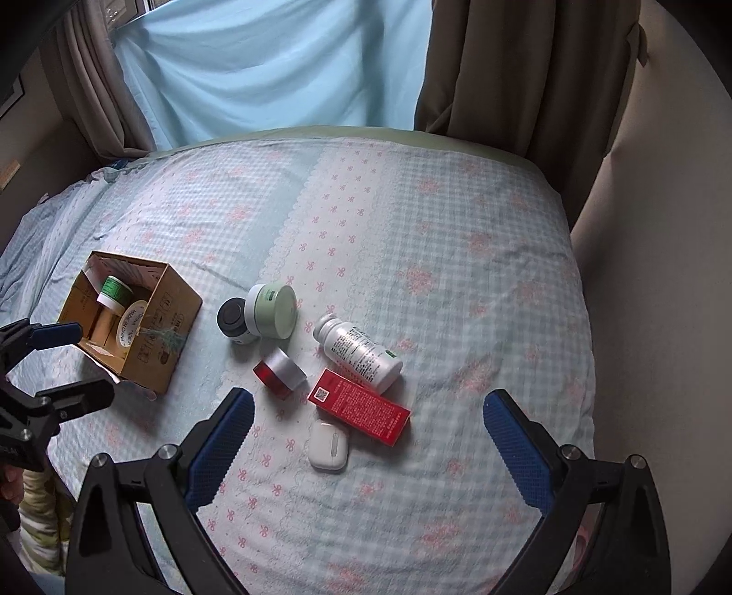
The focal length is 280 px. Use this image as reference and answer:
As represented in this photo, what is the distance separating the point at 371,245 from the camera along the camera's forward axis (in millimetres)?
416

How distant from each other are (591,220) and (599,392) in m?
0.422

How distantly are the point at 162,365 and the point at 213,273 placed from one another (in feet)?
0.581

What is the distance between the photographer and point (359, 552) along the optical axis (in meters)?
0.227

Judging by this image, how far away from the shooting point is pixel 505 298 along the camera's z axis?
35.9 cm

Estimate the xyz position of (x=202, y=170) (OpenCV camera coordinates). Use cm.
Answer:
(-43.1, -37.6, 57.4)

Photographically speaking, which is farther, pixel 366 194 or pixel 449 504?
pixel 366 194

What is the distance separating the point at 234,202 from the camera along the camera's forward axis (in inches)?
19.48

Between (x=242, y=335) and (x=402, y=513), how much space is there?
11.30 inches

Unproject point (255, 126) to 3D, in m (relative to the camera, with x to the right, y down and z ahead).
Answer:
(-0.426, -0.713, 0.831)

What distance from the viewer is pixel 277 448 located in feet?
0.970

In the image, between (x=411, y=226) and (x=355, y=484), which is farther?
(x=411, y=226)

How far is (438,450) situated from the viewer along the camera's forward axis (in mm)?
280

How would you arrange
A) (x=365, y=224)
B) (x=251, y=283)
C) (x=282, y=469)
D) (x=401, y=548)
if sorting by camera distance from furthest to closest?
(x=365, y=224), (x=251, y=283), (x=282, y=469), (x=401, y=548)

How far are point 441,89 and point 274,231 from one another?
0.506 m

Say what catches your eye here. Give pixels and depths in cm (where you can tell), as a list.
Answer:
- white earbud case (327,446): 28.1 cm
- cardboard box (160,330): 30.6 cm
- silver lid (280,372): 29.4 cm
- red carton (359,405): 27.8 cm
- white bottle (359,353): 29.7 cm
- beige wall (664,275)

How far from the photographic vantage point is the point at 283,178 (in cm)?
51.2

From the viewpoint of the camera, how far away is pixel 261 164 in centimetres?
54.5
